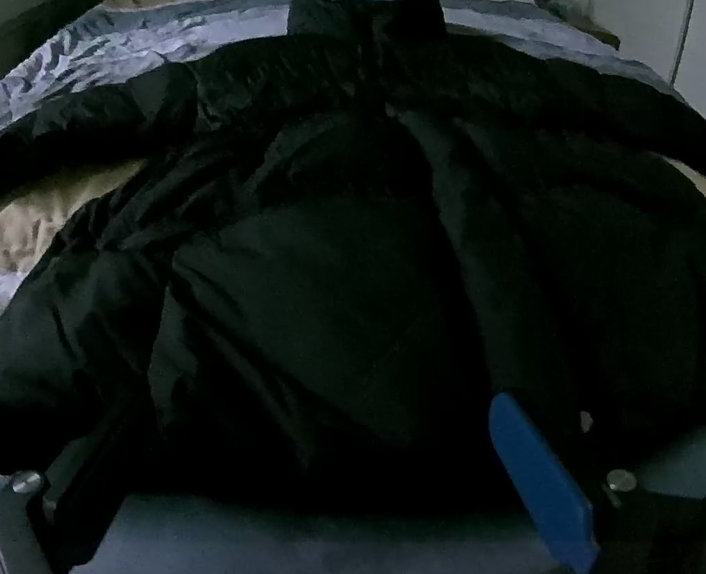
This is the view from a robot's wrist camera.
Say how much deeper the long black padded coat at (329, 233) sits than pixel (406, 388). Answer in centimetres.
5.6

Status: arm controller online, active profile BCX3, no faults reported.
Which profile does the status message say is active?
The active profile is BCX3.

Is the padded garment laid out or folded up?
It is laid out flat with its sleeves spread to the sides.

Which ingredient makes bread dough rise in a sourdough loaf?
Sourdough starter (wild yeast)

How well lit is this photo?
It is dim, with much of the scene in deep shadow.

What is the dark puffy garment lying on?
A bed

